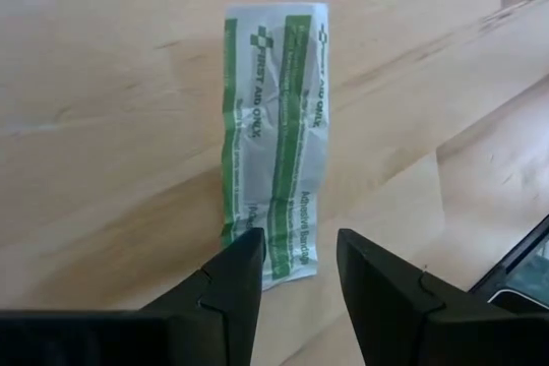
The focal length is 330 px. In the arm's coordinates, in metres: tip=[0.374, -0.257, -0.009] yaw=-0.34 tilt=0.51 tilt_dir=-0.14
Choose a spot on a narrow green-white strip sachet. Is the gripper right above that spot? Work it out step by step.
Narrow green-white strip sachet: at (277, 106)
Going straight down, the gripper lands at: (299, 242)
Offset right in the picture ≈ -0.013 m
Offset up in the picture ≈ 0.044 m
Picture right, in the arm's axes = (cos(yaw), sin(yaw)) = (cos(-0.34), sin(-0.34)) = (0.943, -0.333)
Picture up, in the arm's axes = (-sin(yaw), cos(yaw)) = (0.333, 0.943)
Move = offset right × picture right + offset up × picture up = -0.013 × (0.943, -0.333) + 0.044 × (0.333, 0.943) = (0.002, 0.046) m
Target = tip + move = (0.374, -0.257) + (0.002, 0.046) = (0.376, -0.211) m
Length of the move = √(0.002² + 0.046²) = 0.046 m
Lined up (within 0.02 m)? 0.046 ≥ 0.02, so no
